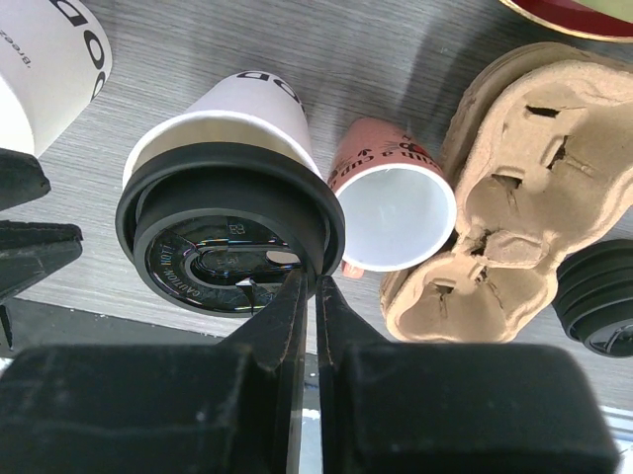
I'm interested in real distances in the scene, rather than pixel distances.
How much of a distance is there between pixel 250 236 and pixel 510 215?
0.559 ft

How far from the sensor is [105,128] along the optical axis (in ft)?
0.863

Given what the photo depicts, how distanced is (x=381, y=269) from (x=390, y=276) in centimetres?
5.9

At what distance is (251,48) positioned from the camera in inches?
9.13

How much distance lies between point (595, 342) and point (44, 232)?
391 millimetres

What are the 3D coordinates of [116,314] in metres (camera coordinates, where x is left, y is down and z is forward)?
(0.199, 0.077, 0.380)

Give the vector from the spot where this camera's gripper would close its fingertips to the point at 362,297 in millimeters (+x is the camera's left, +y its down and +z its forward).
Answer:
(-45, 40, 216)

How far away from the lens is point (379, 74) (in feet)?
0.789

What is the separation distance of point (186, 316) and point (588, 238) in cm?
33.9

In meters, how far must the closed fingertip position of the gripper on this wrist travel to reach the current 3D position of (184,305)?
0.054

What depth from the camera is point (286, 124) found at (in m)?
0.167

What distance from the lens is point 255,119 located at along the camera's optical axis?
151 millimetres

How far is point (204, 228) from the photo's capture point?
139 mm

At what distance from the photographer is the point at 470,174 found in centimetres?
20.1

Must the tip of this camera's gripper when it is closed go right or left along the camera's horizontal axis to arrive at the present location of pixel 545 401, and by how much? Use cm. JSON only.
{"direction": "right", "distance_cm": 2.1}

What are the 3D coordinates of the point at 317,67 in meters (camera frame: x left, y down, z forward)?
(0.000, -0.104, 0.238)

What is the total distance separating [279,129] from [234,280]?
63 millimetres

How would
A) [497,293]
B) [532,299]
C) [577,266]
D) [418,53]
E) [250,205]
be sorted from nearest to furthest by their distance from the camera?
[250,205]
[418,53]
[532,299]
[497,293]
[577,266]

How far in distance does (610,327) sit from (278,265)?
29.1cm

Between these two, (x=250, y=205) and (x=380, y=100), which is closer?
(x=250, y=205)

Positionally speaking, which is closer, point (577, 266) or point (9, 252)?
point (9, 252)

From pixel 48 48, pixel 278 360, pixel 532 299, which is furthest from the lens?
pixel 532 299

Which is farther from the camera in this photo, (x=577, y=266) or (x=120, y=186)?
(x=577, y=266)

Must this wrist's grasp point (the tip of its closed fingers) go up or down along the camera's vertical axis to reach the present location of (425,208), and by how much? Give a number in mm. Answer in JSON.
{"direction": "up", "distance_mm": 34}

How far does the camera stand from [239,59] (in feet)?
0.772

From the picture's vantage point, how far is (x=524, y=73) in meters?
0.186

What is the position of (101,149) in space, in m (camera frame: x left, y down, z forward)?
(0.154, -0.062, 0.272)
